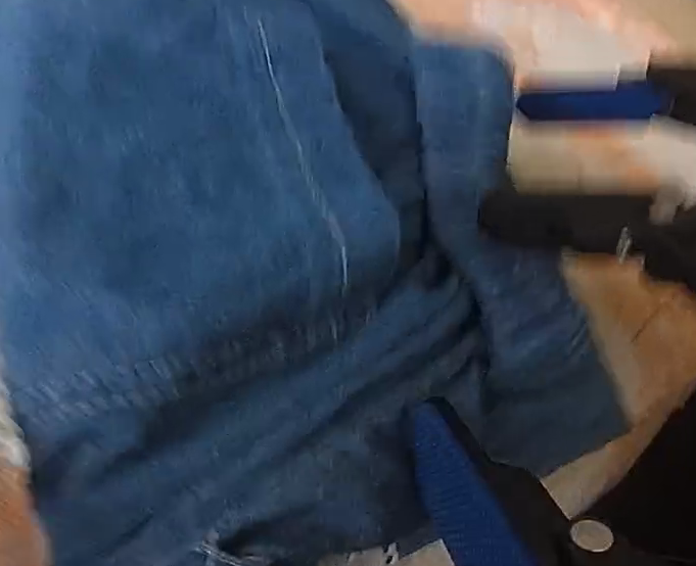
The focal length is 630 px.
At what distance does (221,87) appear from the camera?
0.13 meters

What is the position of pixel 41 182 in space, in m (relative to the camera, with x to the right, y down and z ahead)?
(-0.060, -0.020, 0.113)

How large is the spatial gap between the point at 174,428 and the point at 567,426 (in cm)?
12.4

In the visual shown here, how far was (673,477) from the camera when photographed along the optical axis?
26.6 cm

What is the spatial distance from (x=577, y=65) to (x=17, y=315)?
381mm

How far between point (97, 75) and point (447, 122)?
0.09m

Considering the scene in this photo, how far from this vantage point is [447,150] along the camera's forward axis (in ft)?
0.53

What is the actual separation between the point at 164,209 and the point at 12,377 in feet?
0.15

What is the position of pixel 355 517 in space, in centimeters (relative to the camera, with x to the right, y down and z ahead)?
(0.3, 4.7, 12.2)

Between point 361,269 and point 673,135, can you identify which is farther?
point 673,135

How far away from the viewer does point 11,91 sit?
116mm

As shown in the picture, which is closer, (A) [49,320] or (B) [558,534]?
(B) [558,534]

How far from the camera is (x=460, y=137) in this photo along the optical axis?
16.2cm

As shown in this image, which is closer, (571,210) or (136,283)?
(136,283)

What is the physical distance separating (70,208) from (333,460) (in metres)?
0.07

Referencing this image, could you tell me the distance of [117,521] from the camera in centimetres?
10.5

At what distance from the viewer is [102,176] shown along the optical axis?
117 mm

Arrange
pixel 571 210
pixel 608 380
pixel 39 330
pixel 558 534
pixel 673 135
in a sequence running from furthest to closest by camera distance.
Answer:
pixel 673 135
pixel 608 380
pixel 571 210
pixel 39 330
pixel 558 534

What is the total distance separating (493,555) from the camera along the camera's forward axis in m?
0.09

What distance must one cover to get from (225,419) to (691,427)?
0.27 metres

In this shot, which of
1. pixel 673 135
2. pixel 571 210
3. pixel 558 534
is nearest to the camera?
pixel 558 534

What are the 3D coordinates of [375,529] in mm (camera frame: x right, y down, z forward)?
(8, 52, 126)

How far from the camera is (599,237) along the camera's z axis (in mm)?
149
